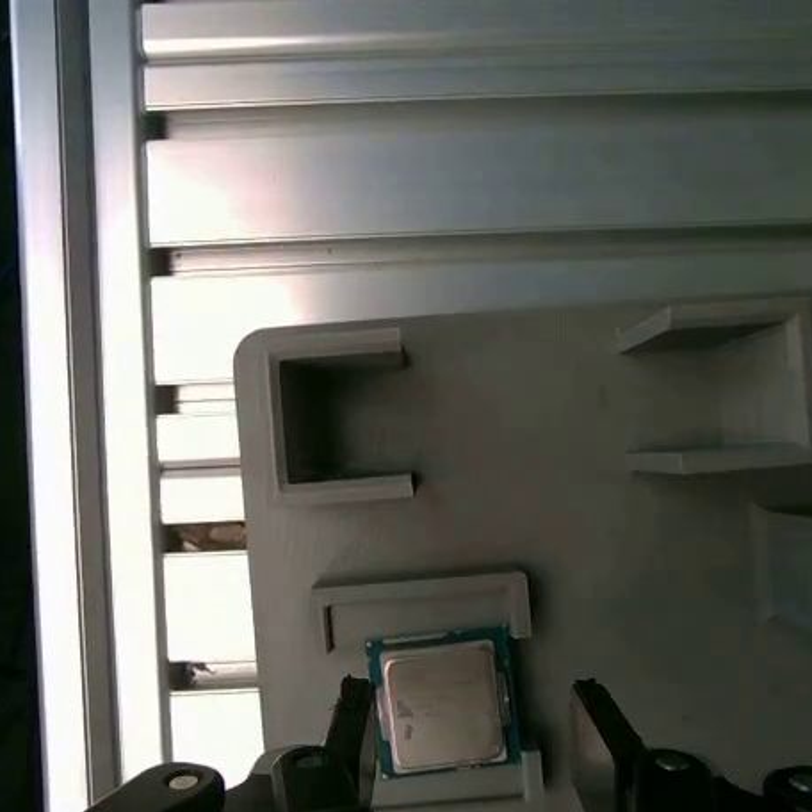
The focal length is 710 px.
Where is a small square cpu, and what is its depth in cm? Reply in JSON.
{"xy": [447, 711], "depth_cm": 18.3}
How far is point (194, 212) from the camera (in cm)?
20.3
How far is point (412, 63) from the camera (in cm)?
20.5
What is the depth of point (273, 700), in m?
0.195
